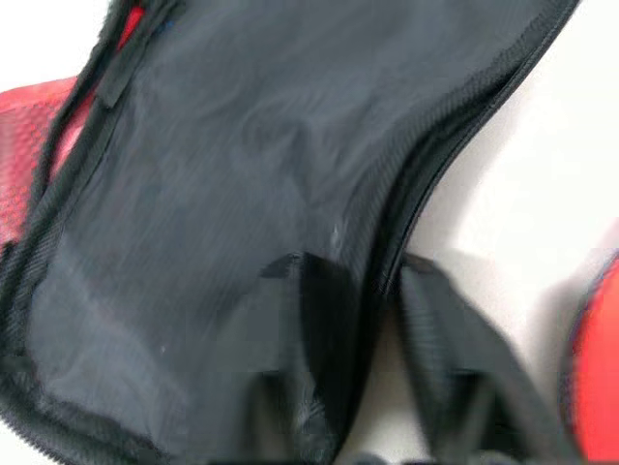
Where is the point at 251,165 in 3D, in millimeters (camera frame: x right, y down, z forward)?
(-15, -19, 111)

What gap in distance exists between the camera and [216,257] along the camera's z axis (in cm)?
10.3

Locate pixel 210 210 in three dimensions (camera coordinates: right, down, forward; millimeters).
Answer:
(-27, -6, 108)

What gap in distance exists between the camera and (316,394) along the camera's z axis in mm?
82

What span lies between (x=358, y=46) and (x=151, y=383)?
4.33 inches

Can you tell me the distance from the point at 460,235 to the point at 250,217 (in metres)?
0.057

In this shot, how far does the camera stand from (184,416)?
9.1cm

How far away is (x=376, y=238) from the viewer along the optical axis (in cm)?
8.6

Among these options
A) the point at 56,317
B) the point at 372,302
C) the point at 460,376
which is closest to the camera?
the point at 460,376

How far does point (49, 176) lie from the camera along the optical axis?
12.0cm

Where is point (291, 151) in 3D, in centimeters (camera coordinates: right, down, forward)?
(-0.4, -2.3, 10.8)

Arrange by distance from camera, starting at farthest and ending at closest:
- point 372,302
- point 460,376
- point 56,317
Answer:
point 56,317
point 372,302
point 460,376

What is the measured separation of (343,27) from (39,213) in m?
0.109

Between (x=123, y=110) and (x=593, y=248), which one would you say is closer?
(x=593, y=248)

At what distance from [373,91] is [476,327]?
0.223ft

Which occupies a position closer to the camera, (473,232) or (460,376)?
(460,376)

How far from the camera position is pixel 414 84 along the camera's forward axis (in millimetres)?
99

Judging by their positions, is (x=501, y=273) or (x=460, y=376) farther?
(x=501, y=273)

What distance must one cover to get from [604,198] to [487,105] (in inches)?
1.58

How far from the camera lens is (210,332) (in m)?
0.096

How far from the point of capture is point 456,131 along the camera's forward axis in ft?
0.299

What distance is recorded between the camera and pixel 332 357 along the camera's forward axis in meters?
0.082

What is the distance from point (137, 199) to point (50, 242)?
0.030 meters
